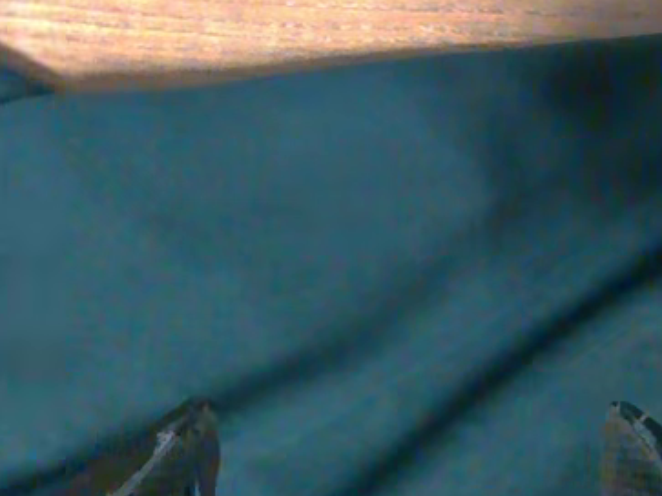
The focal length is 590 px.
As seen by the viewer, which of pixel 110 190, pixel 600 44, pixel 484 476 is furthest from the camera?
pixel 110 190

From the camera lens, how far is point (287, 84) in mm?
198

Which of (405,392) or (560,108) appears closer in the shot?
(560,108)

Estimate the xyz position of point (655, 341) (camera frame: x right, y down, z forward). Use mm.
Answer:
(97, 28, 167)

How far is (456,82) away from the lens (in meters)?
0.18

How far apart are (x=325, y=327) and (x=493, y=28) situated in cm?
11.0

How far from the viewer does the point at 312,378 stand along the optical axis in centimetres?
20.2

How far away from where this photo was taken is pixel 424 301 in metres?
0.19

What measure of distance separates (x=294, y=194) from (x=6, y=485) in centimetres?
16.1

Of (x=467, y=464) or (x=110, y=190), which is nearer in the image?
(x=467, y=464)

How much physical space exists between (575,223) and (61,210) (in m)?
0.18

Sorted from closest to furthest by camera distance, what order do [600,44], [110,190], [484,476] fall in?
1. [600,44]
2. [484,476]
3. [110,190]

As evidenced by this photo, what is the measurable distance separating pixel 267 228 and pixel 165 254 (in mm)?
39

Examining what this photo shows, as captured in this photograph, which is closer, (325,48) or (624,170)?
(624,170)

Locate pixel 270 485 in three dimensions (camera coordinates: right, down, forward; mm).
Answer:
(-20, 82, 210)

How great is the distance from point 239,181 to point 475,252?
83 millimetres

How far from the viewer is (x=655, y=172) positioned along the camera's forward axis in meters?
0.16

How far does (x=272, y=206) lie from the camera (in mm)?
202

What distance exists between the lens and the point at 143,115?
8.40 inches

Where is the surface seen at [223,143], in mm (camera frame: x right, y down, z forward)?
(-36, -36, 206)

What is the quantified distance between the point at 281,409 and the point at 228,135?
94 millimetres

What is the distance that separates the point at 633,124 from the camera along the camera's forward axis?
0.539ft

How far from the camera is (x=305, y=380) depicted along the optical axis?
203mm
